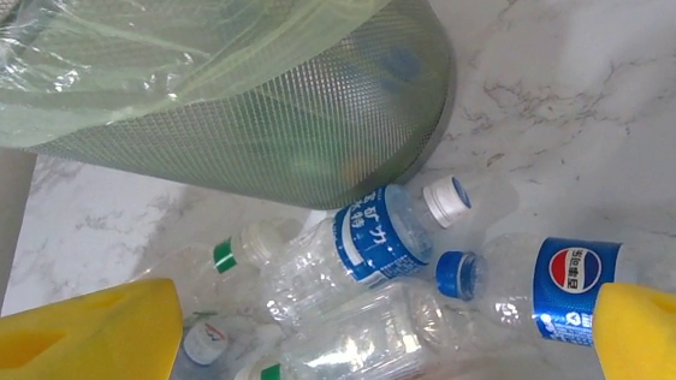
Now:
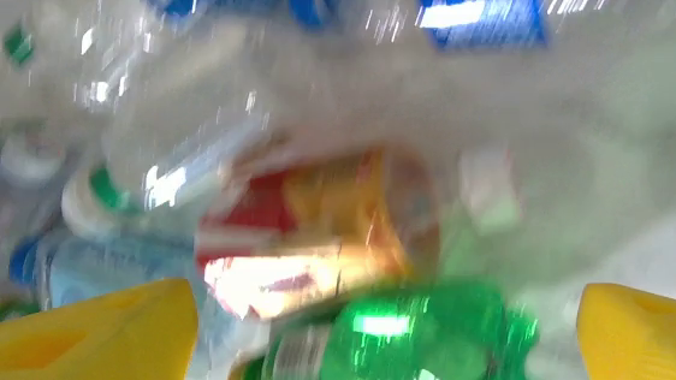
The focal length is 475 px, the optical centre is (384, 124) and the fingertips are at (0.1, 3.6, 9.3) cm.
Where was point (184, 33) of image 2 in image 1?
[361, 287]
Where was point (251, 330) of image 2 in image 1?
out of view
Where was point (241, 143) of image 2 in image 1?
[395, 373]
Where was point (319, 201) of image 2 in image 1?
out of view
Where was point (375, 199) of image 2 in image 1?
out of view
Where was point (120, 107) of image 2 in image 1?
[299, 325]
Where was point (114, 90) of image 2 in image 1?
[298, 313]
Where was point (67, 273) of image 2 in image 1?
out of view
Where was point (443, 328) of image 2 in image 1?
out of view
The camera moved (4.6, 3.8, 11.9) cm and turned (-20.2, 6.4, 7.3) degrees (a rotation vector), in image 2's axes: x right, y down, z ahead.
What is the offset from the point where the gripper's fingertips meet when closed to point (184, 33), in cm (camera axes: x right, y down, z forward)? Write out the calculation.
Match in image 1: (361, 287)
Lens distortion: small
Without the rotation = (361, 287) rotated by (20.2, -6.4, -7.3) degrees = (319, 119)
Shift in x = 319 − 184 = 135 px
Pixels from centre = 319 − 384 = -65 px
Depth = (focal length × move right − pixels from centre × move ahead) / shift = (475 × 4.6 − (-65) × 11.9) / 135 = (2185 − (-773.5)) / 135 = 2958.5 / 135 = 21.9 cm
Right of the camera = (x − centre x) × depth / focal length = (184 − 384) × 21.9 / 475 = -9.2 cm
Down from the camera = (y − centre y) × depth / focal length = (33 − 124) × 21.9 / 475 = -4.2 cm
From the fingertips = (right, down, depth) − fingertips = (-9.2, -4.2, 21.9) − (0.1, 3.6, 9.3) = (-9.3, -7.8, 12.6) cm
Between the fingers? no
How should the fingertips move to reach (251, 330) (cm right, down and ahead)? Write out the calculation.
Match in image 1: out of view, so can't triangulate
Estimated depth ≈ 26.8 cm
Right of the camera = (x − centre x) × depth / focal length = (251 − 384) × 26.8 / 475 = -7.5 cm
Down from the camera = (y − centre y) × depth / focal length = (330 − 124) × 26.8 / 475 = 11.6 cm
From the fingertips = (right, down, depth) − fingertips = (-7.5, 11.6, 26.8) − (0.1, 3.6, 9.3) = (-7.6, 8.0, 17.5) cm
Between the fingers? no
